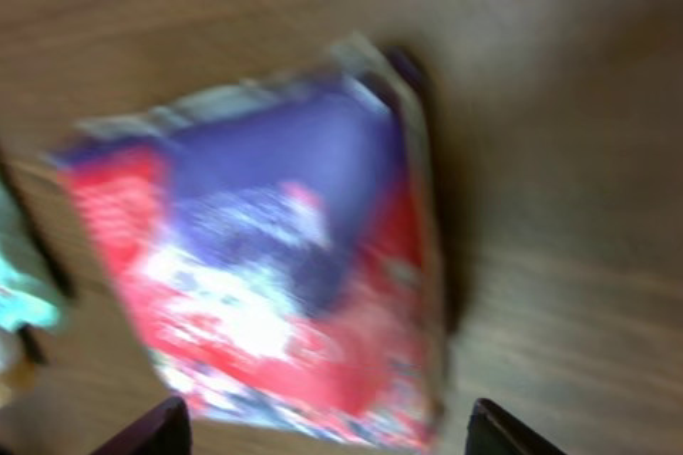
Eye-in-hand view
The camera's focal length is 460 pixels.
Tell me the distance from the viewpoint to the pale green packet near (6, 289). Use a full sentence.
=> Seen from the camera, the pale green packet near (6, 289) lies at a depth of 26.4 cm.
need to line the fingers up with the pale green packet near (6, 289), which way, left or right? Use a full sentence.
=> To line up with the pale green packet near (6, 289), the gripper must shift left.
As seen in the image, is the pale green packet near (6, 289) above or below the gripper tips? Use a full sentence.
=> The pale green packet near (6, 289) appears above the gripper tips in the image.
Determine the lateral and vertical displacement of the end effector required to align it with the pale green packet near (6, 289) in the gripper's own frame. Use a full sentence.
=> The in-plane displacement from the gripper axis to the pale green packet near (6, 289) amounts to 18.6 cm to the left and 5.7 cm down.
